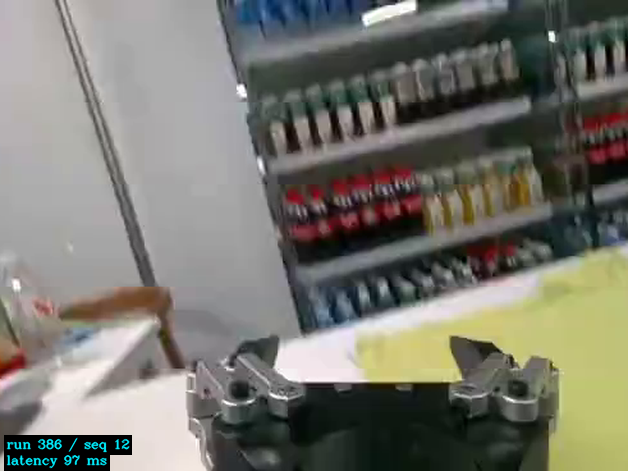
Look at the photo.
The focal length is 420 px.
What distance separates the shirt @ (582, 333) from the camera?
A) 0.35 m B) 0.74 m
A
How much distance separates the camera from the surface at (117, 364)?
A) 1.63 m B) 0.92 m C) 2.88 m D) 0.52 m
D
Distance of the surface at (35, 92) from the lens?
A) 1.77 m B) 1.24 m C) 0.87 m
A
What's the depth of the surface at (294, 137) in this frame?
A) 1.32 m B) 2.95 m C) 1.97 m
A
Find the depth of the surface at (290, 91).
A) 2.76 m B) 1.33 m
B
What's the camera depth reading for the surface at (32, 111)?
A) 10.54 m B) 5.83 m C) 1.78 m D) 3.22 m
C
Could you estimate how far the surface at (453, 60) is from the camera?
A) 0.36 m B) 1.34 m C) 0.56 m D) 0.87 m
B
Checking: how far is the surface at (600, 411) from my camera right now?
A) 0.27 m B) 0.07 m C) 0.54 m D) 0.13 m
A
